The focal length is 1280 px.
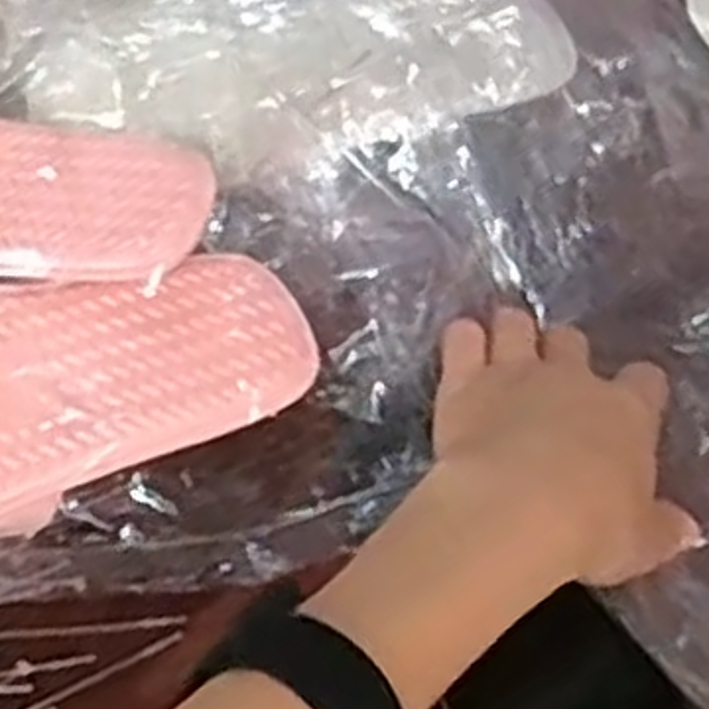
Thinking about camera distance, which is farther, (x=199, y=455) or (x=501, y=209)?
(x=501, y=209)

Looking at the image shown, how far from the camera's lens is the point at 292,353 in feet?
1.60

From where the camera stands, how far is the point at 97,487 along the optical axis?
443 millimetres

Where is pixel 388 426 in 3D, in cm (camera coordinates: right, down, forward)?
(1.2, 2.6, 48.8)

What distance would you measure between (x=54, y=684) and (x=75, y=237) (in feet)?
0.53

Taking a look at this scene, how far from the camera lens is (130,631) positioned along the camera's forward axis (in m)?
0.44

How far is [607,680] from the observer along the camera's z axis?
1.599 feet

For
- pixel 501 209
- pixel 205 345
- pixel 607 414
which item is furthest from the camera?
pixel 501 209

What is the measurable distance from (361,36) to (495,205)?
0.312 feet

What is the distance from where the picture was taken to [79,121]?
1.738 feet

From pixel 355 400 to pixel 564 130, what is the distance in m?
0.16

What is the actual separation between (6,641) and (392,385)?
168mm

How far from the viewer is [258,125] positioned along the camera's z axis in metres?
0.51

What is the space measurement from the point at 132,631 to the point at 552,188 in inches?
10.18

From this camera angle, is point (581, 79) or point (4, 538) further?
point (581, 79)

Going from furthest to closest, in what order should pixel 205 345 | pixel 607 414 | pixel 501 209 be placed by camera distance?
1. pixel 501 209
2. pixel 205 345
3. pixel 607 414

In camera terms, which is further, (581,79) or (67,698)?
(581,79)

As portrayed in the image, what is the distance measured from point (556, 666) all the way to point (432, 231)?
0.544 ft

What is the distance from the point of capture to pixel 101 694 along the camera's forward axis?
0.43 meters

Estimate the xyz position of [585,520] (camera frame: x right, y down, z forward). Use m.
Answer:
(0.067, 0.047, 0.385)

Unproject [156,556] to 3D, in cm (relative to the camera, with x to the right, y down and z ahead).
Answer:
(-6.8, 6.9, 44.5)

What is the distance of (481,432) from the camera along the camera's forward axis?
1.319 ft

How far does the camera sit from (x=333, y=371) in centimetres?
49.9
